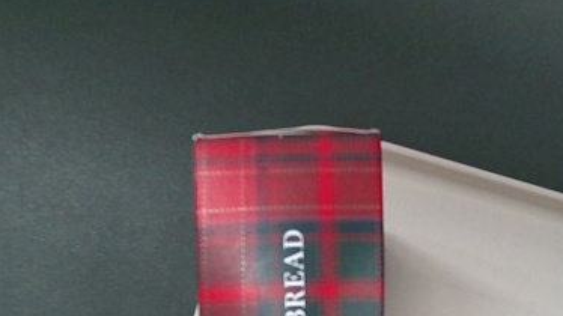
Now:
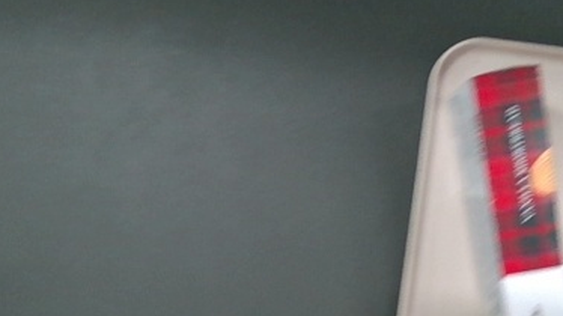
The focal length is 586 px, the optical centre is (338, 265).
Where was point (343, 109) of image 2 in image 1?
[84, 207]
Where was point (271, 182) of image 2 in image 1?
out of view
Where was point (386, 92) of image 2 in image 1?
[168, 190]
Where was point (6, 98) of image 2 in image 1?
out of view
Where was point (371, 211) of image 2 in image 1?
out of view
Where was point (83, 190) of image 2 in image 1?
out of view
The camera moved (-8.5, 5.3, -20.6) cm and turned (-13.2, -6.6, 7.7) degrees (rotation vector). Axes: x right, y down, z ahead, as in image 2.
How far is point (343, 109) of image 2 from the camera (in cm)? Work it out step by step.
Match in image 1: (84, 207)
Lens distortion: small
With the camera's turn undone = (84, 207) rotated by (13.2, 6.6, -7.7) degrees = (137, 102)
Shift in x = 137 - 343 = -206 px
Pixels from centre = 137 - 338 = -201 px
Depth = (focal length · move right - pixels from centre · move ahead) / shift = (586 · (-8.5) - (-201) · (-20.6)) / (-206) = (-4981 - 4140.6) / (-206) = -9121.6 / (-206) = 44.3 cm
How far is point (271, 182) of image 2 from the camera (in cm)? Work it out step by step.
Match in image 1: out of view, so can't triangulate
Depth by eye ≈ 45.0 cm
